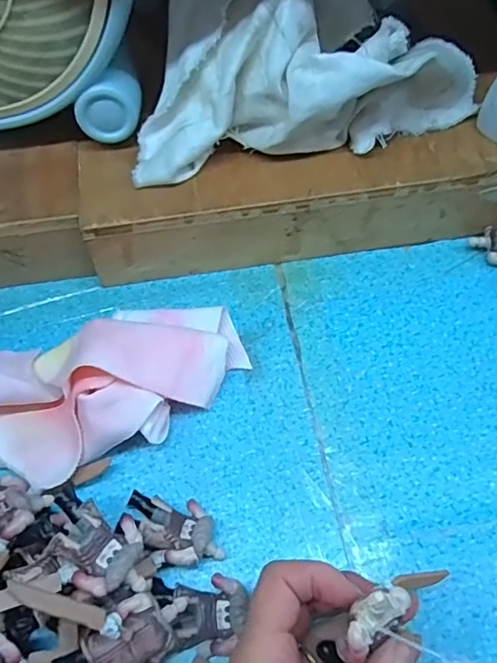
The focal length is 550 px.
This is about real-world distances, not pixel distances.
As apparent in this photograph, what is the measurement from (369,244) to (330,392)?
0.121m

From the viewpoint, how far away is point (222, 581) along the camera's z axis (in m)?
0.279

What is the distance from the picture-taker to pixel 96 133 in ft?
1.203

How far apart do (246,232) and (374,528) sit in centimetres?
20.5

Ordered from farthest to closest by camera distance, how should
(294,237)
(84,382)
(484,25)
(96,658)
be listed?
(484,25)
(294,237)
(84,382)
(96,658)

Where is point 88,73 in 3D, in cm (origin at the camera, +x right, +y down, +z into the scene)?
(-9.9, -15.9, 34.1)

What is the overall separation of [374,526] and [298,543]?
0.045m

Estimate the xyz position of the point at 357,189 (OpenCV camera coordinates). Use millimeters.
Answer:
(71, -92, 357)

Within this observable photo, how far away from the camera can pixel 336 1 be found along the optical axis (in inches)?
14.01

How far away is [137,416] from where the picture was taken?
30.7cm

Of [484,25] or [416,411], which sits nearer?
[416,411]

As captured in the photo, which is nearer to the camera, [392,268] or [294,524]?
[294,524]

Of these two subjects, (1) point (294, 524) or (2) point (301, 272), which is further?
(2) point (301, 272)

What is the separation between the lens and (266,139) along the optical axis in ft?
1.184

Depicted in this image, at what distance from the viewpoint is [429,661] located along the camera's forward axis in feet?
0.902

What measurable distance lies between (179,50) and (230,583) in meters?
0.323

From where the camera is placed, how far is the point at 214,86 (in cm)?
34.5

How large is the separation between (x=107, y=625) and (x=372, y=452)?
0.572 feet

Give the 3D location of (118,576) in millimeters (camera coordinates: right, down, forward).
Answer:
(-59, 112, 245)

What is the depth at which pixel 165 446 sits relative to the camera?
33.1 cm

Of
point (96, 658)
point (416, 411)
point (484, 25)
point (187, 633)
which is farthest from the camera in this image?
point (484, 25)

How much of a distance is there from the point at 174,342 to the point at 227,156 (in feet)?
0.454

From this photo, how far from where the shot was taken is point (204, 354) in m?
0.333
